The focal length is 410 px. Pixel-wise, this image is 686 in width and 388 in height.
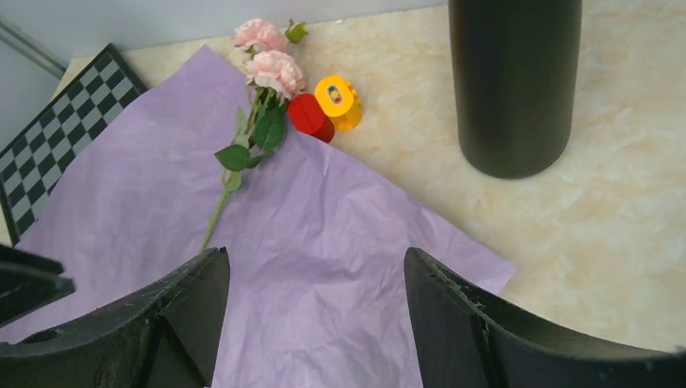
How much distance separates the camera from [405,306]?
14.53 inches

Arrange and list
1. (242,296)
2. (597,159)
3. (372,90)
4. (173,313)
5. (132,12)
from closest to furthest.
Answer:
(173,313), (597,159), (242,296), (372,90), (132,12)

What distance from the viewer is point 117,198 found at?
1.817ft

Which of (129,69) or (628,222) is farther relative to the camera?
(129,69)

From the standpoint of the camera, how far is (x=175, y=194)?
0.541m

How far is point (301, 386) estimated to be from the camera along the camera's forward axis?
0.375 meters

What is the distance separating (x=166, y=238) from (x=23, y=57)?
58.1 cm

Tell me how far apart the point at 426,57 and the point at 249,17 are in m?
0.284

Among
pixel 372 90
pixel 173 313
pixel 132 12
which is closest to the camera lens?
pixel 173 313

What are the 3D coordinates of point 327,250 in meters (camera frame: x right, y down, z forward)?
(-0.016, 0.057, 0.412)

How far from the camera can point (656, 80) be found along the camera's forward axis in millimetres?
392

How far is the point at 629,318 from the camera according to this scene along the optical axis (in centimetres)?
32.5

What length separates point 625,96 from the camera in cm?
39.6

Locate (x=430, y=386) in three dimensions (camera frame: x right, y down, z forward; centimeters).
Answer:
(2.4, 5.4, 11.5)

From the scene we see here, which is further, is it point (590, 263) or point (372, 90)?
point (372, 90)

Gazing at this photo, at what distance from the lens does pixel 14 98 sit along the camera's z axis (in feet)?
2.510

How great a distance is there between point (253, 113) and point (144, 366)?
459mm

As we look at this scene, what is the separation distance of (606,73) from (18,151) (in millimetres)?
888

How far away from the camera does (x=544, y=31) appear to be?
0.252m

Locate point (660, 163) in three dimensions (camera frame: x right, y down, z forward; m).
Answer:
(0.272, -0.027, 0.362)

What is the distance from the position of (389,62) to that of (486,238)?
9.91 inches

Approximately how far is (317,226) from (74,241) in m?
0.361

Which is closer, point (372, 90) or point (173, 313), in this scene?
point (173, 313)
